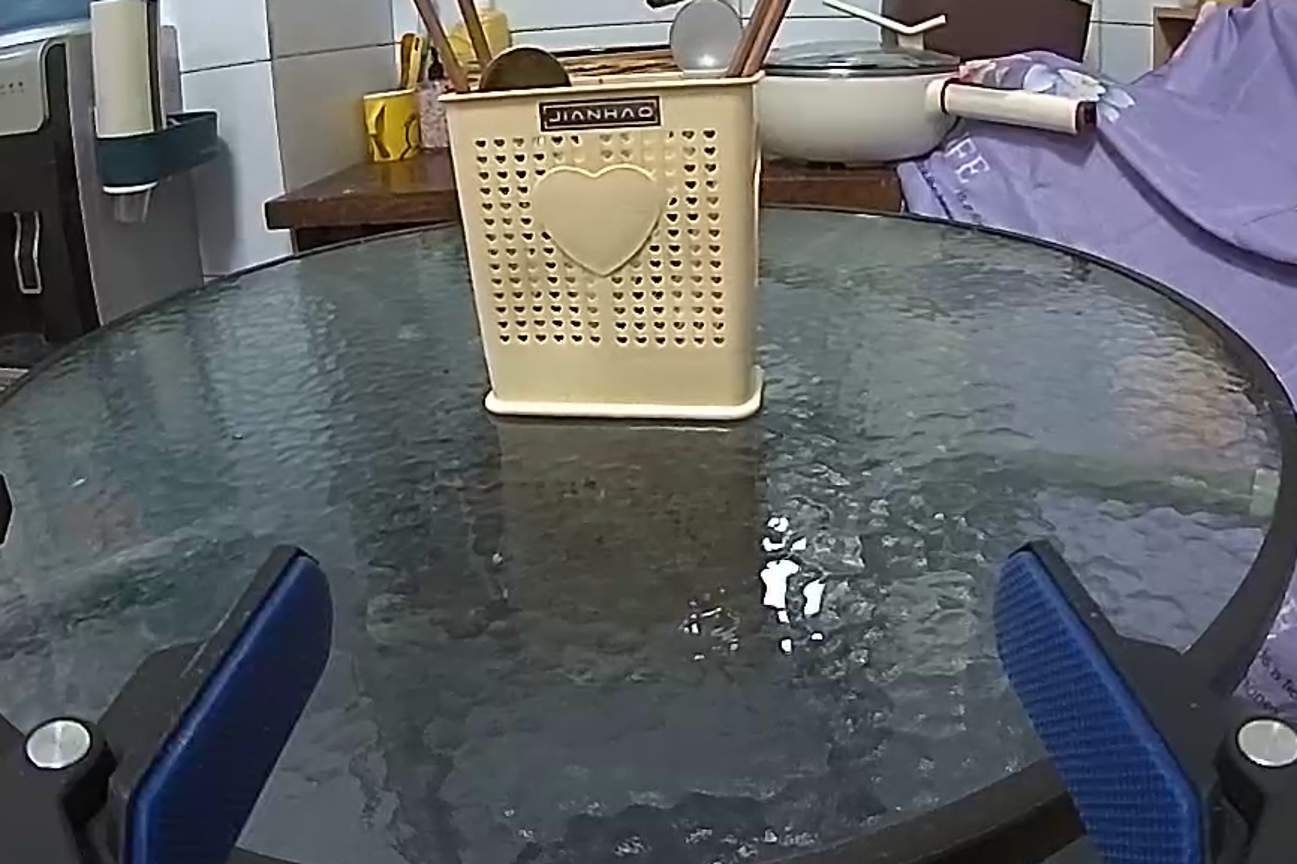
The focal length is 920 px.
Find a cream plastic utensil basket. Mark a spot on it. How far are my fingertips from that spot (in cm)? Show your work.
Where the fingertips would meet: at (666, 549), depth ≈ 12.9 cm
Cream plastic utensil basket: at (605, 202), depth ≈ 40.5 cm
Forward = object depth − fingertip depth = 40.5 − 12.9 = 27.6 cm
Right of the fingertips ≈ -2.4 cm
Down from the fingertips ≈ -7.7 cm
Total distance = √(forward² + right² + down²) = √(27.6² + (-2.4)² + (-7.7)²) = 28.8 cm
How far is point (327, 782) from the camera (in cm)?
21.7
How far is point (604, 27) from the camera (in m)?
1.47
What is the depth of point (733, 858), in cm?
19.1
